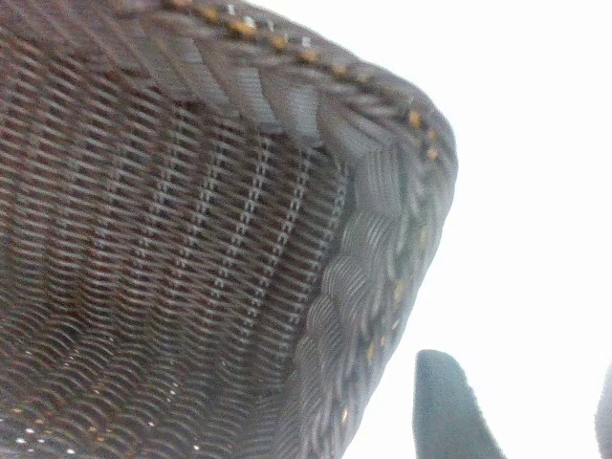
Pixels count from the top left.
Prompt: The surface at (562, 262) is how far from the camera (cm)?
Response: About 33.4 cm.

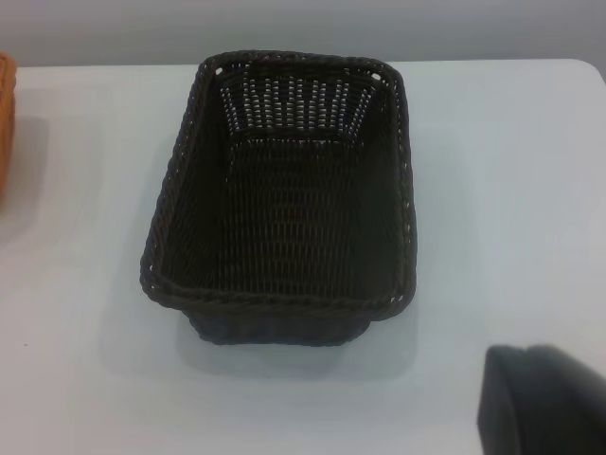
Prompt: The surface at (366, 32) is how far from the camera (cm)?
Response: About 79.6 cm.

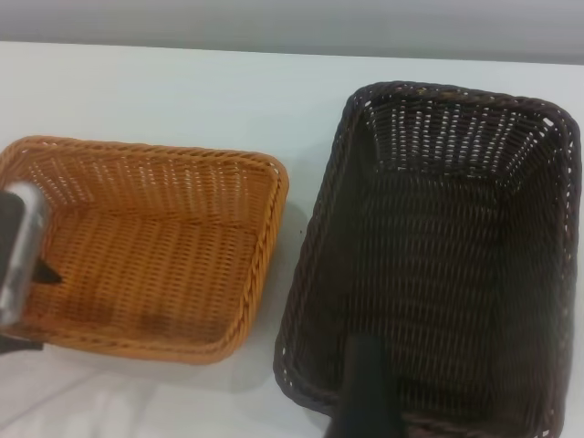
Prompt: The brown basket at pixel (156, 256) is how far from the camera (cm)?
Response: About 57.2 cm.

